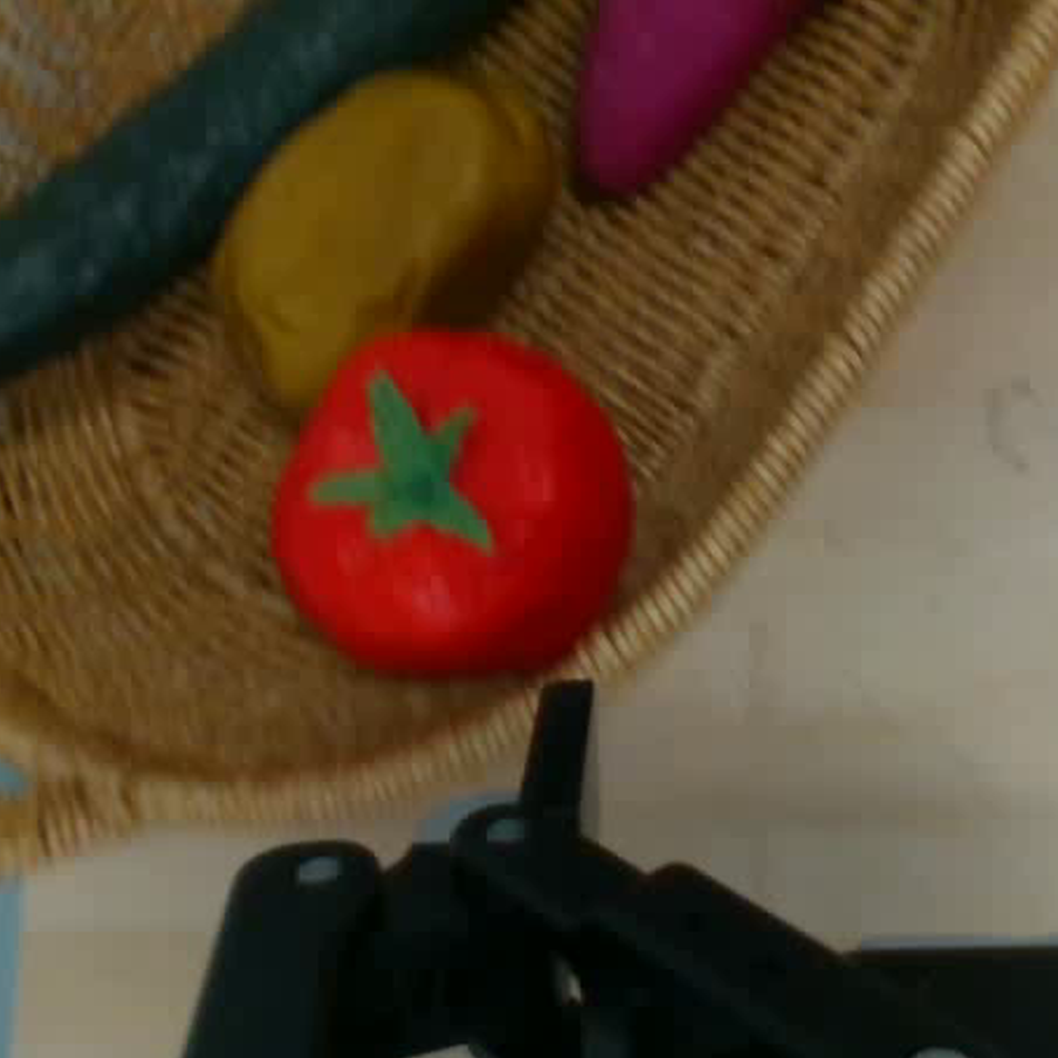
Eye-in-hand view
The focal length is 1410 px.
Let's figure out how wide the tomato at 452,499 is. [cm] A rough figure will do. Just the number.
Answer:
7
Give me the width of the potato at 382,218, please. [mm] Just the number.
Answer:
46
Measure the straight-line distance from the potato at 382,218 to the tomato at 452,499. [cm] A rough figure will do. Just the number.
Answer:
7
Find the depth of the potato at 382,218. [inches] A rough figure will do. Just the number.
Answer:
12
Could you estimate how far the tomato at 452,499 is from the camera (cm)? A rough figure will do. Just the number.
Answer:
28
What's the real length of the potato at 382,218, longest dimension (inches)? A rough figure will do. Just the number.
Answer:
3
